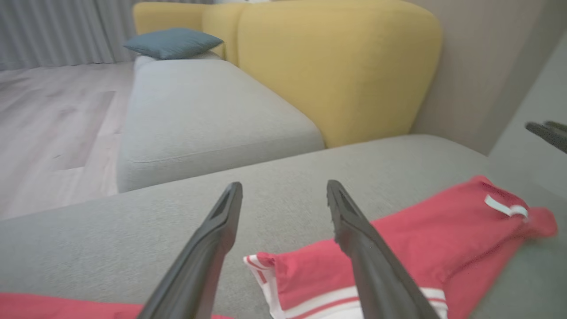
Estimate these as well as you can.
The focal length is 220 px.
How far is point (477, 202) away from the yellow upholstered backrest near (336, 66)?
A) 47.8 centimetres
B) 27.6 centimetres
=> A
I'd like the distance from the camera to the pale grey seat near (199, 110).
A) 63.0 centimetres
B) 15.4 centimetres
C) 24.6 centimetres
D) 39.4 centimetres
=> A
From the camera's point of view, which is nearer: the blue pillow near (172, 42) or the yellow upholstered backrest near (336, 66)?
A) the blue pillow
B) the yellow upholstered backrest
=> B
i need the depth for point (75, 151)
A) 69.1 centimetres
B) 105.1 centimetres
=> B
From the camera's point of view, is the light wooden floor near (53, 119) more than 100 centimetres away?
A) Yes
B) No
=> A
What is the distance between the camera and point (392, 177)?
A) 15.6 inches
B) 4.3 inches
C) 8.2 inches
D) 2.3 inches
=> A
